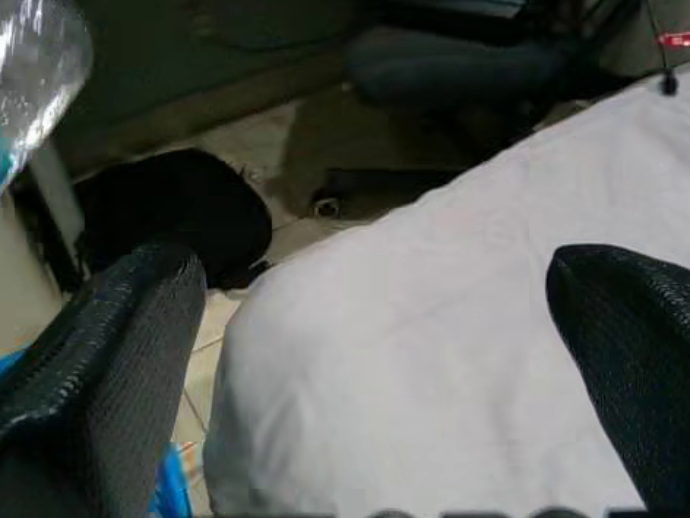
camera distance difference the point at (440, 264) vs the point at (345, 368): 55 millimeters
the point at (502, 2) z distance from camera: 799 millimeters
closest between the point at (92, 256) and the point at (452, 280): the point at (452, 280)
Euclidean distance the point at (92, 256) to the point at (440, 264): 784 millimeters
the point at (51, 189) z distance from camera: 906 millimeters
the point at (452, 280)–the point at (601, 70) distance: 471 millimeters
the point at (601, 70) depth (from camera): 722 millimeters
